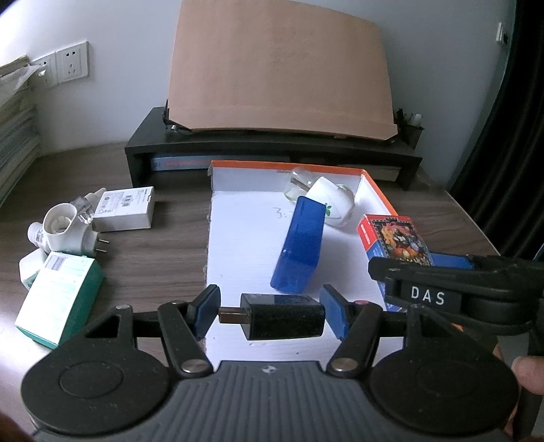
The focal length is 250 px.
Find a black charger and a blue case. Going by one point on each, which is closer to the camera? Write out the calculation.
Black charger: at (284, 320), depth ~ 12.6 cm
Blue case: at (301, 244), depth ~ 21.9 cm
Comparison: 12.6 < 21.9
Answer: black charger
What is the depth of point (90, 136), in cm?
43.9
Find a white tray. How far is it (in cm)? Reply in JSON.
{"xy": [244, 244], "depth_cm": 29.0}
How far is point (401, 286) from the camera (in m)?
0.119
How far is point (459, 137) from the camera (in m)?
0.624
